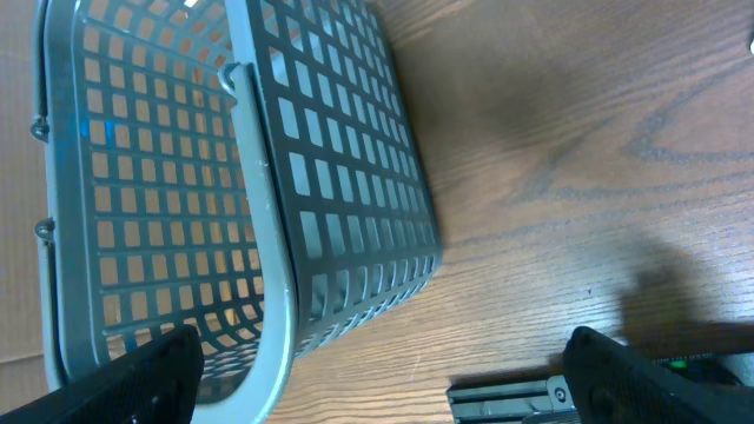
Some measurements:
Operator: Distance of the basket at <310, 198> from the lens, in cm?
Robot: It's about 20.0 cm away.
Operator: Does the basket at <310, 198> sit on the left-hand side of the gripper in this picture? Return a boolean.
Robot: True
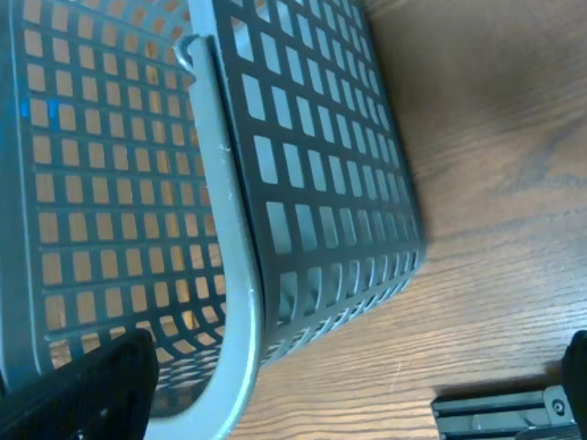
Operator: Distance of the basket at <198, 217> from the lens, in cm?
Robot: It's about 43.2 cm away.
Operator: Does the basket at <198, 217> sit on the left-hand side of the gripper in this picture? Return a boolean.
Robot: True
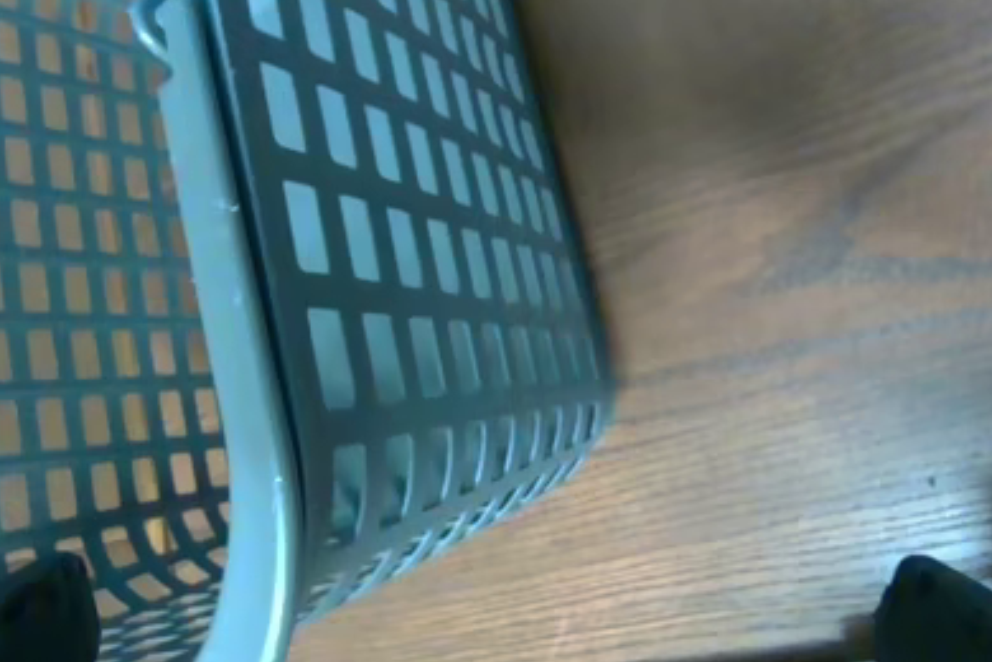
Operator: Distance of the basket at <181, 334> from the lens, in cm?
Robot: It's about 43.1 cm away.
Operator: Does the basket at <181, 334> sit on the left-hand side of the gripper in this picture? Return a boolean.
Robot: True
